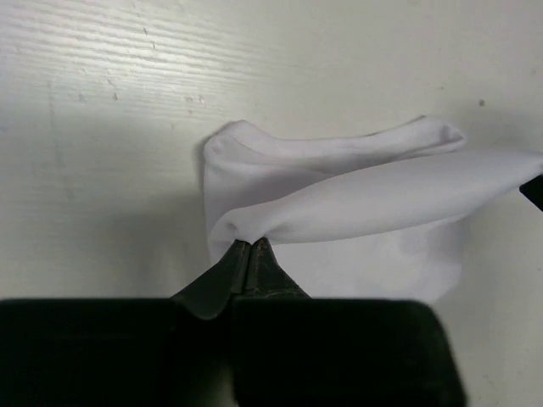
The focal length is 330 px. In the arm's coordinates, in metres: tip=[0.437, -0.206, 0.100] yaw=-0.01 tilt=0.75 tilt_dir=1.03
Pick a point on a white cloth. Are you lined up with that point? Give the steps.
White cloth: pixel (361, 215)
Spot straight below the gripper: (205, 204)
Gap right in the image ≈ 0.064 m
Gap up in the image ≈ 0.005 m, ignoring height (the point only appears below the landing spot because of the viewpoint)
Image right, in the arm's axes = (cos(yaw), sin(yaw)) = (cos(-0.01), sin(-0.01)) = (1.000, -0.010)
Image up, in the arm's axes = (-sin(yaw), cos(yaw)) = (0.010, 1.000)
Move = gap right × image right + gap up × image up = 0.064 × (1.000, -0.010) + 0.005 × (0.010, 1.000) = (0.064, 0.004) m
Target = tip + move = (0.437, -0.206) + (0.064, 0.004) = (0.501, -0.202) m
Length of the move = √(0.064² + 0.004²) = 0.064 m
Lined up (within 0.02 m)? 0.064 ≥ 0.02, so no
